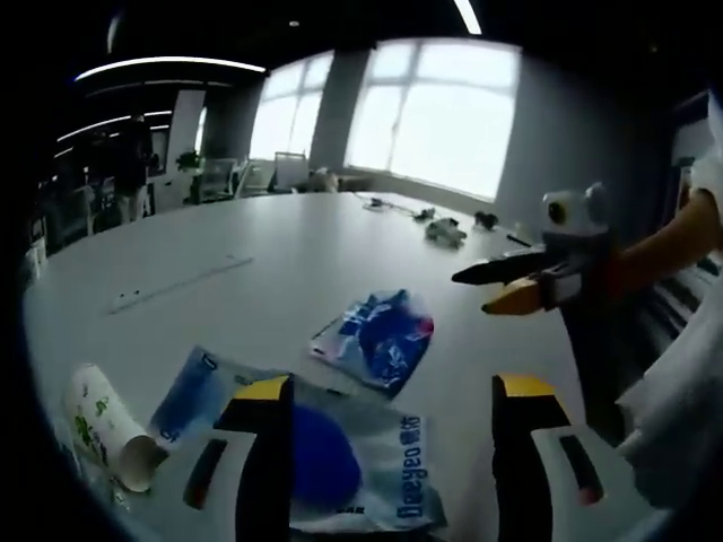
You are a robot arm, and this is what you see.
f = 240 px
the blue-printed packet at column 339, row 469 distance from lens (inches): 4.9
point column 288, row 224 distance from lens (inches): 24.6
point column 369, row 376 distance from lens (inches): 8.2
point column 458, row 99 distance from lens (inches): 68.4
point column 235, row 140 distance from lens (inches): 141.1
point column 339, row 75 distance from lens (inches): 86.3
